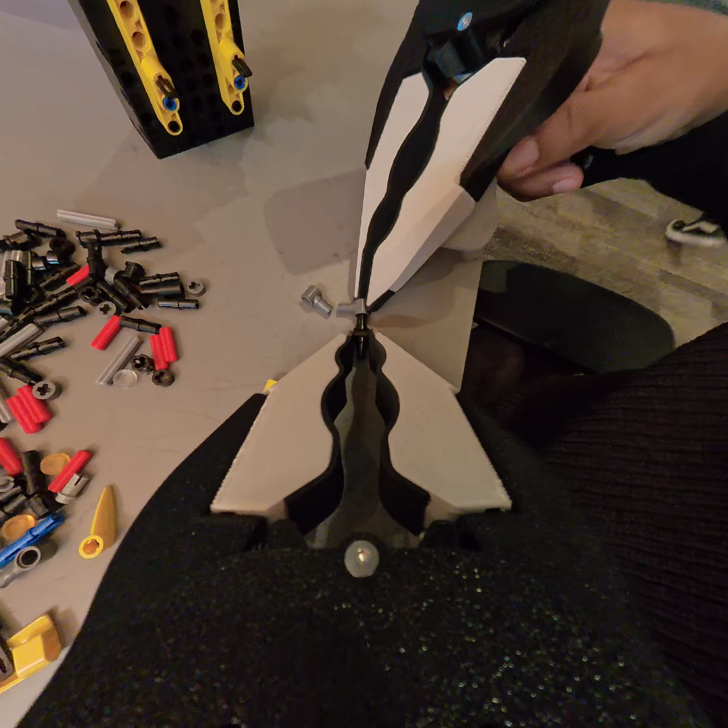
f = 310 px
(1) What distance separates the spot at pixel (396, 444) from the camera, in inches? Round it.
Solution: 3 inches or so.
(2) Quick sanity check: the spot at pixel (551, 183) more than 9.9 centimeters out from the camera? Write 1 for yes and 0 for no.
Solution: 1
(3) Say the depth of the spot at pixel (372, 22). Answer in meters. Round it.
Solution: Around 0.22 meters.
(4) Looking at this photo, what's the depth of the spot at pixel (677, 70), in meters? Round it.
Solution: It's 0.12 meters away.
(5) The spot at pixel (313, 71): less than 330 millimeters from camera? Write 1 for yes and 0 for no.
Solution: 1
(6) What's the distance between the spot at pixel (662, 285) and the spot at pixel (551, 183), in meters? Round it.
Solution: My estimate is 1.59 meters.
